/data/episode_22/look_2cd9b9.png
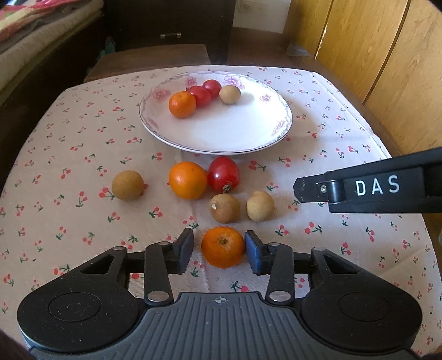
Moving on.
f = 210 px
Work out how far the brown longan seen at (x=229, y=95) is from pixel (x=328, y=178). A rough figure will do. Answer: about 22 cm
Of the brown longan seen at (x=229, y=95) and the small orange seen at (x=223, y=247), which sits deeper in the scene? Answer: the brown longan
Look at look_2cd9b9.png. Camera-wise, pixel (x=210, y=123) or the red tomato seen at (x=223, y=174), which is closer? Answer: the red tomato seen at (x=223, y=174)
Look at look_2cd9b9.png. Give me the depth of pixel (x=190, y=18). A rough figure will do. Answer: about 67 cm
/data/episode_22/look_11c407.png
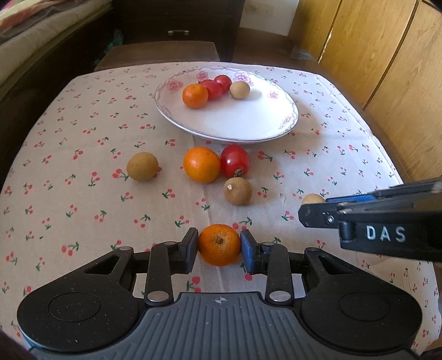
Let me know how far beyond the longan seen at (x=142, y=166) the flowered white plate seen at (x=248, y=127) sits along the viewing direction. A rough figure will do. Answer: about 7 cm
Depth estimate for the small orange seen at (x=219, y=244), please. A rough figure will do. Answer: about 14 cm
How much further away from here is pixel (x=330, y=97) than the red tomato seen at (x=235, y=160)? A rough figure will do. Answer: about 16 cm
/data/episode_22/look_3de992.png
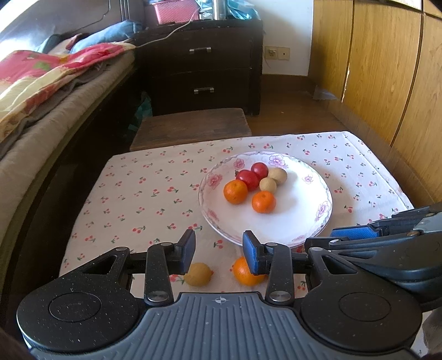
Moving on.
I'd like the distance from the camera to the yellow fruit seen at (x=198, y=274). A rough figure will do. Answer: about 21 cm
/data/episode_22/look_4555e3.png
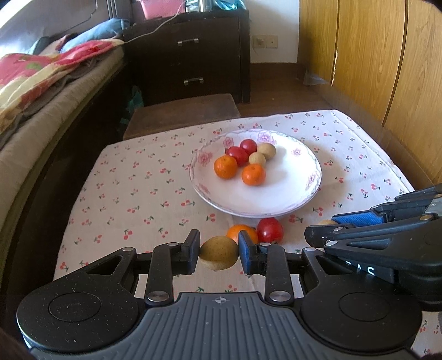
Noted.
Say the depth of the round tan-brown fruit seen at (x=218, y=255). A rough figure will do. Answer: about 14 cm
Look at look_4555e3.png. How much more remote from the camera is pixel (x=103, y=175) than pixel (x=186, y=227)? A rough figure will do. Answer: about 9 cm
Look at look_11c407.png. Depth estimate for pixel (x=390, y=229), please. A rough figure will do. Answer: about 6 cm
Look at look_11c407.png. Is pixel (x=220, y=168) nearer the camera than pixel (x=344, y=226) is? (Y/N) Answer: N
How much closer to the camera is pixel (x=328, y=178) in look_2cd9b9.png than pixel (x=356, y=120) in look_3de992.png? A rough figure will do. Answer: 74 cm
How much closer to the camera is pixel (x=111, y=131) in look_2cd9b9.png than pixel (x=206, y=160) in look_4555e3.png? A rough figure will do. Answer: 8 cm
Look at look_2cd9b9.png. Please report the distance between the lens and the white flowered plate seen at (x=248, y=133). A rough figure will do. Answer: about 25 cm
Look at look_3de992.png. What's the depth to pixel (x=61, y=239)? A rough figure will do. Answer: about 26 cm
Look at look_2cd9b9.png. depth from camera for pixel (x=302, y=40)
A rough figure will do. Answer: about 92 cm
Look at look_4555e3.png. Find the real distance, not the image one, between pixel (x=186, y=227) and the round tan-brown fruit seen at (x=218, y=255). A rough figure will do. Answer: about 13 cm
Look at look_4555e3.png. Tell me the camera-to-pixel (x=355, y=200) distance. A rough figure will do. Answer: about 26 cm
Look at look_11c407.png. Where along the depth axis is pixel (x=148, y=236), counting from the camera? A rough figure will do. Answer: about 17 cm
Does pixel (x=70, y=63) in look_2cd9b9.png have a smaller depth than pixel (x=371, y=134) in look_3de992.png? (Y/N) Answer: Y
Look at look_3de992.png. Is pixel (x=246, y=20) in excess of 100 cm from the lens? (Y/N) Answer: N
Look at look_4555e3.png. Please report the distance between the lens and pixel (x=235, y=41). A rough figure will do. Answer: about 77 cm
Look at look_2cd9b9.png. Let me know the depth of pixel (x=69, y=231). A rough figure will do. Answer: about 16 cm
